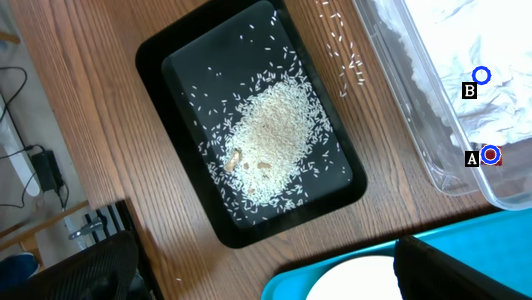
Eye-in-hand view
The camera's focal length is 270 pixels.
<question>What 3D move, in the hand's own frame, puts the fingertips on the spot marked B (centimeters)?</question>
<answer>Right 20.9 centimetres, up 2.4 centimetres and forward 19.6 centimetres</answer>
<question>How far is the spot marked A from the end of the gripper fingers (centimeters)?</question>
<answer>Around 26.6 centimetres</answer>
